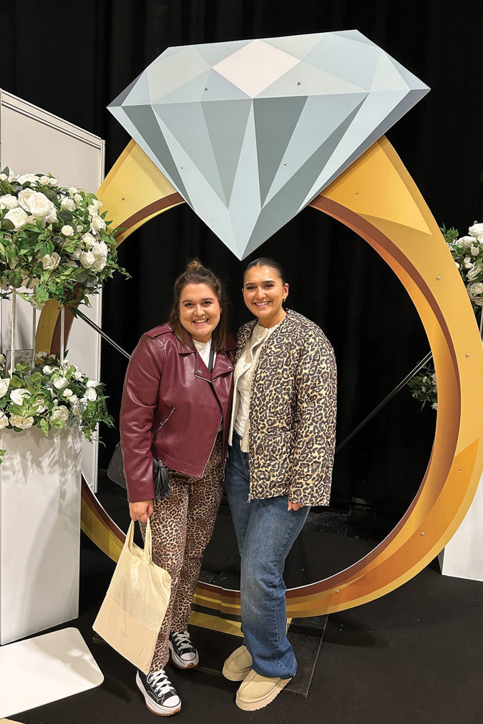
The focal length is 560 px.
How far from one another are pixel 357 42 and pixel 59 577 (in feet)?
7.27

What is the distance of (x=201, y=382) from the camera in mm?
1738

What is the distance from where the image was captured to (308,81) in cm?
179

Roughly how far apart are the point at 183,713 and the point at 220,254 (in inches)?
88.6

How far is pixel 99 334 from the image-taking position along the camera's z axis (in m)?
3.25

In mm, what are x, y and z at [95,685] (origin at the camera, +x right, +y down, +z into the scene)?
(-499, 1106, 1905)

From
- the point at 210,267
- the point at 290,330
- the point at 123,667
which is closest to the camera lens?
the point at 290,330

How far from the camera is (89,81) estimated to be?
333 cm

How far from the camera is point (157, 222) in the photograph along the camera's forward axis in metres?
3.29

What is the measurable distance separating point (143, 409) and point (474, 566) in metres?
1.94

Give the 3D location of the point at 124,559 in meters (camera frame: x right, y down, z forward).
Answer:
(-0.38, 0.64, 1.80)

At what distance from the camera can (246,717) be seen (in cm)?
179

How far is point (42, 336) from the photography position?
90.5 inches

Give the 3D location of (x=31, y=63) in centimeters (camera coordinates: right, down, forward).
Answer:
(-128, -181, 337)

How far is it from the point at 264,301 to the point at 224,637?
1.37 meters

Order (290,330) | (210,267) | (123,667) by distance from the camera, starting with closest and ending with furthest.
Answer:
(290,330), (123,667), (210,267)

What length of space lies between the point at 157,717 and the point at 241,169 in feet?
5.95

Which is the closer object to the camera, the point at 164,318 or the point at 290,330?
the point at 290,330

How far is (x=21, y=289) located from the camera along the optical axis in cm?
265

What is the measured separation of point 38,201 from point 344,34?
111 cm

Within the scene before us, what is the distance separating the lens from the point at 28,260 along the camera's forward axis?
1.81 metres

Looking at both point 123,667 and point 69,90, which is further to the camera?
point 69,90

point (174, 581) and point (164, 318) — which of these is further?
point (164, 318)
